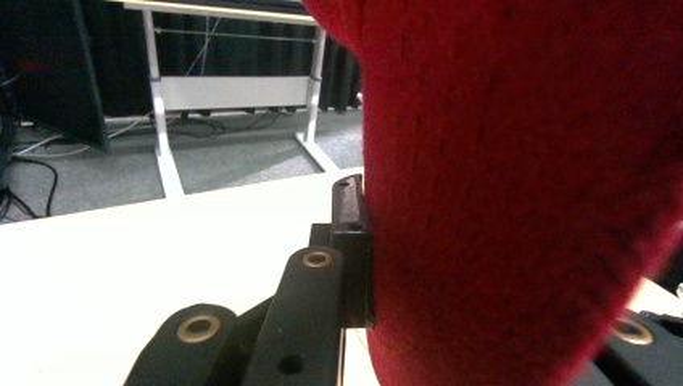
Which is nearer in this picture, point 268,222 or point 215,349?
point 215,349

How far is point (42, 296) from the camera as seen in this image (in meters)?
0.311

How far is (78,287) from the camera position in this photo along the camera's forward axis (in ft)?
1.066

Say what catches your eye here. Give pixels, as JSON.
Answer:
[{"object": "red cap", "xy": [514, 185]}]

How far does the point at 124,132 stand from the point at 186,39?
1.933 feet

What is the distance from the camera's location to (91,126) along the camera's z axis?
1427mm

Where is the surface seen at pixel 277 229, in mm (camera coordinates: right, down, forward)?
(-80, 45, 440)

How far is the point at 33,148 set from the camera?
1.535 meters

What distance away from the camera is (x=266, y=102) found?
68.19 inches

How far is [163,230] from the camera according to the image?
1.332 ft

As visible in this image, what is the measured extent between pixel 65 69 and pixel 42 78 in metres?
0.180

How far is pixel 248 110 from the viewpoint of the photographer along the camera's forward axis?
216.5 centimetres

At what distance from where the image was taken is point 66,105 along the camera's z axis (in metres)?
1.434

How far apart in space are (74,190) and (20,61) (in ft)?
1.986

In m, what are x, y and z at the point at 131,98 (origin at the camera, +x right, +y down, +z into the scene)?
(-1.088, -0.489, 1.796)

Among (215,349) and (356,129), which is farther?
(356,129)

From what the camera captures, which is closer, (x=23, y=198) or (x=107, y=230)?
(x=107, y=230)

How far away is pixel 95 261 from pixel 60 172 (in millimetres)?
1411
